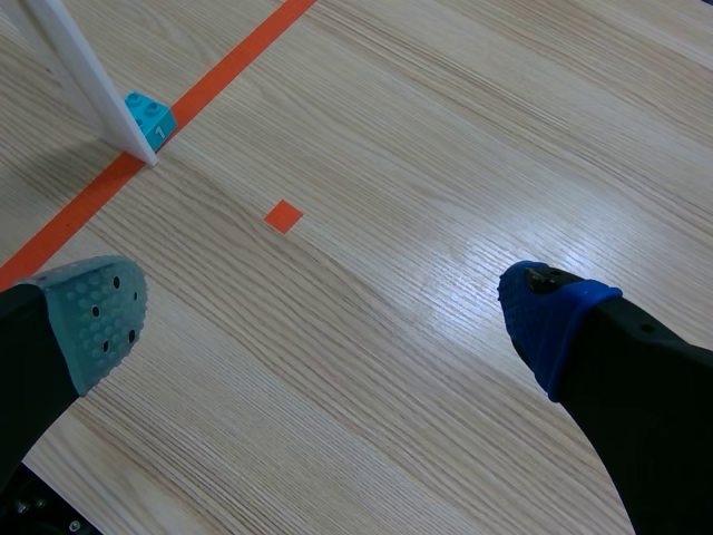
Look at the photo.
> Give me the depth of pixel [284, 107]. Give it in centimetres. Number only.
33.5
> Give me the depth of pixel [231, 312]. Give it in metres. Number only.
0.280
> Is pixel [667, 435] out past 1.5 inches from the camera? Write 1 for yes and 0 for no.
1
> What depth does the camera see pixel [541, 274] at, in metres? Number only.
0.096
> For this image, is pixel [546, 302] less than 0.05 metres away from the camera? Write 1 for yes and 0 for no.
0
